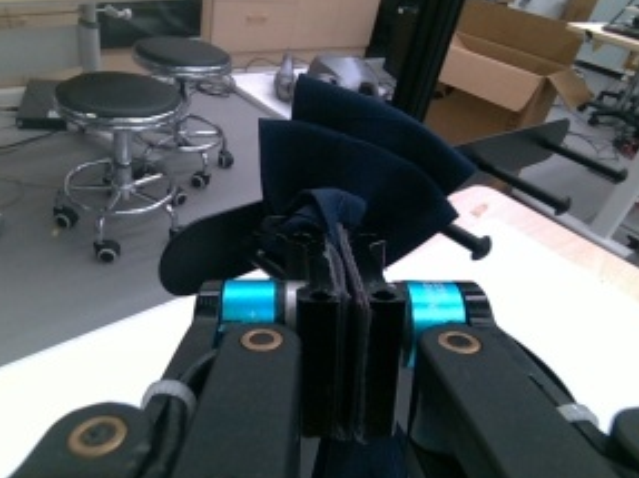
What's the depth of the surface at 152,332 in this frame? In cm, please. Use a full sentence.
From the viewpoint of this photo, the surface at 152,332 is 35.2cm away.
Find the distance between the surface at 453,419 and the camera. In cm, please. Tell me briefly.
Measured from the camera, the surface at 453,419 is 6.3cm away.
Which of the two, the surface at 379,207 or the surface at 355,352, is further from the camera? Use a full sentence.
Looking at the surface at 379,207 and the surface at 355,352, the one further back is the surface at 379,207.
Is the surface at 112,56 nearer the camera than the surface at 499,90, or is it the reverse? Use a full sentence.
In the comparison between the surface at 112,56 and the surface at 499,90, the closer to the camera is the surface at 499,90.
